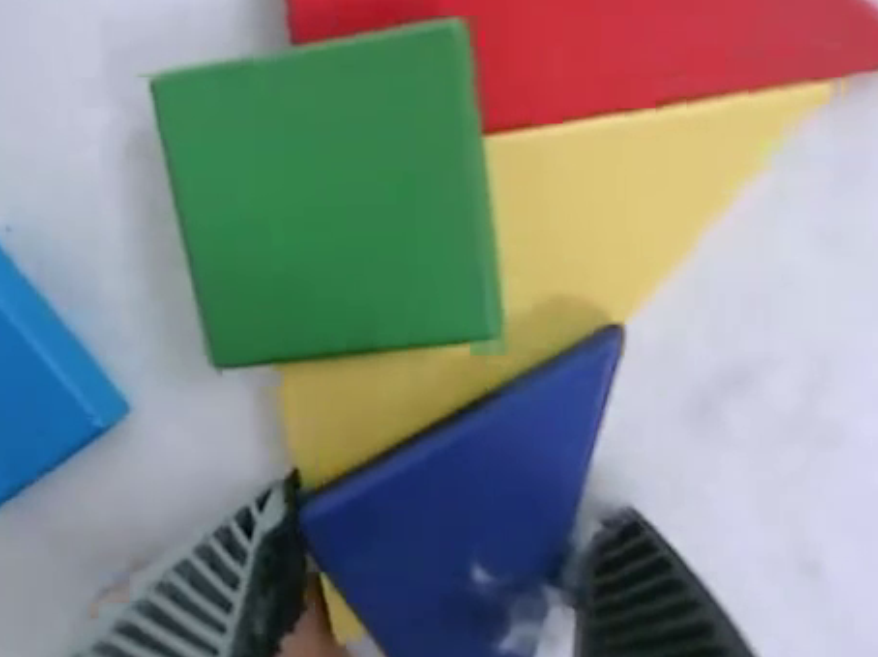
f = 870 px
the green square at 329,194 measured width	3.4 cm
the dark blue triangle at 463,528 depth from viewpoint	11.4 cm
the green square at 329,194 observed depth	9.4 cm
